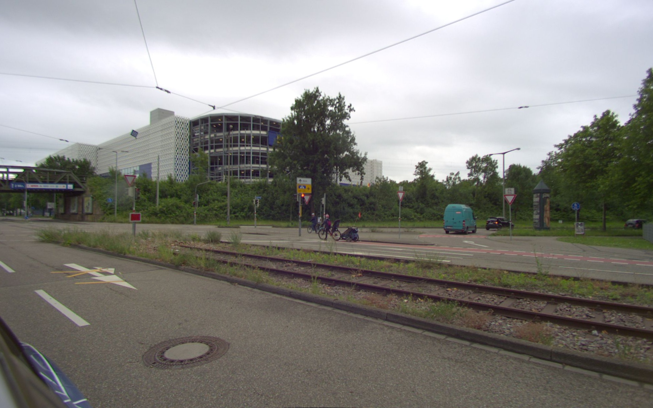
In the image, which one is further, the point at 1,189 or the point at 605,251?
the point at 1,189

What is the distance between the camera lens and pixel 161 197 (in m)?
53.5

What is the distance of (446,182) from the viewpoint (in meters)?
57.9

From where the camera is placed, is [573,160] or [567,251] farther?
[573,160]

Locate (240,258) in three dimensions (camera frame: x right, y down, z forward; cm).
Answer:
(-301, 200, 1259)

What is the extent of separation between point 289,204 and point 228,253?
39.7 m

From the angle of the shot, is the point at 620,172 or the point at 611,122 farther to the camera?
the point at 611,122

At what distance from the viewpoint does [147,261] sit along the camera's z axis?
10101 mm

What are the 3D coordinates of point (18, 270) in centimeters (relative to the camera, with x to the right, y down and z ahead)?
(-778, 169, 872)

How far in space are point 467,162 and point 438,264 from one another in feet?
219

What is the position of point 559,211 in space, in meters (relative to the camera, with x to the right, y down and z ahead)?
(50.20, 1.84, 71.50)

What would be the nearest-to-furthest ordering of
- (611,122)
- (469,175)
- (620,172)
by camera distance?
(620,172), (611,122), (469,175)

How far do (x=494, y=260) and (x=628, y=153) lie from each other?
92.6ft

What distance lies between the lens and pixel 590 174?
125 ft

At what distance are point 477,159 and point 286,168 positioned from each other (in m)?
40.3

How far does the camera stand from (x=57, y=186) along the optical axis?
5677cm

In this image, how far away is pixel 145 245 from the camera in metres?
16.5

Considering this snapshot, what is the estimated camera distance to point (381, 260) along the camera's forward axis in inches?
432

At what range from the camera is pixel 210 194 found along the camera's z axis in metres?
56.1

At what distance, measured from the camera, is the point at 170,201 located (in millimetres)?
50393

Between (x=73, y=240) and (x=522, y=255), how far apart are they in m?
19.8

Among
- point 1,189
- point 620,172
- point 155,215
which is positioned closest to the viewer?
point 620,172

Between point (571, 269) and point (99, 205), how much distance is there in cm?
5872
